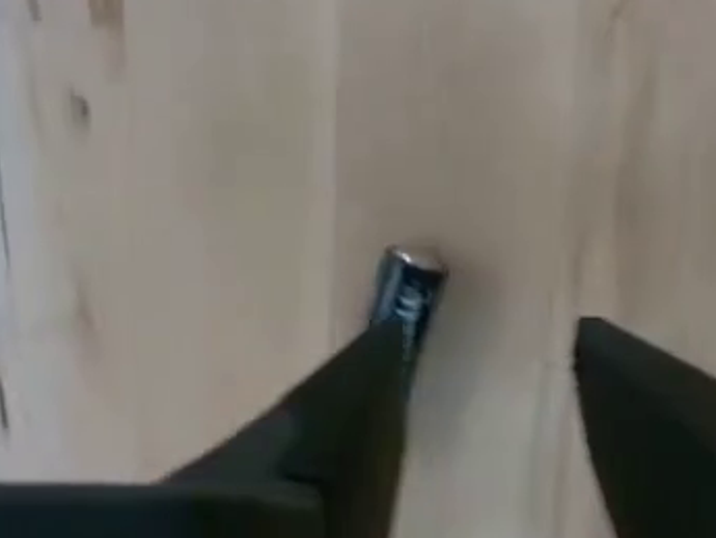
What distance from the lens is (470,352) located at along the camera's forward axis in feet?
0.488

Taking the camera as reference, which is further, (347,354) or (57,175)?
(57,175)

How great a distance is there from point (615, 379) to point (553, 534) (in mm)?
89

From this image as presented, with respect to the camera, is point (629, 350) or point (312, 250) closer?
point (629, 350)

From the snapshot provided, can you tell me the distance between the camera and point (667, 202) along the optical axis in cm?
13.3

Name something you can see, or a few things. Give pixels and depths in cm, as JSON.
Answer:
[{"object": "small dark battery", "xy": [403, 293], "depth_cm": 14.3}]

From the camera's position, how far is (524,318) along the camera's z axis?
145mm

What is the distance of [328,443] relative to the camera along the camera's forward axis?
6.7 centimetres

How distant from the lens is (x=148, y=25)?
0.456ft

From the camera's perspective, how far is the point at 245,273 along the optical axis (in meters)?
0.151

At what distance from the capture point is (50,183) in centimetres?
15.1

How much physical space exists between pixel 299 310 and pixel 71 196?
0.179 ft

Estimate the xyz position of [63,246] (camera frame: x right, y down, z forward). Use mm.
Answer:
(-64, -5, 155)

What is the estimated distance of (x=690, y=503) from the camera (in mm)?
67

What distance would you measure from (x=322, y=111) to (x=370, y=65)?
0.014m

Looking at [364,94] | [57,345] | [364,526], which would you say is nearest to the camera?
[364,526]

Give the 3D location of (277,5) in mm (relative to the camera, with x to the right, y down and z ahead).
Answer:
(-16, -53, 134)

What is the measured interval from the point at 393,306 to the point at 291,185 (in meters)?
0.033
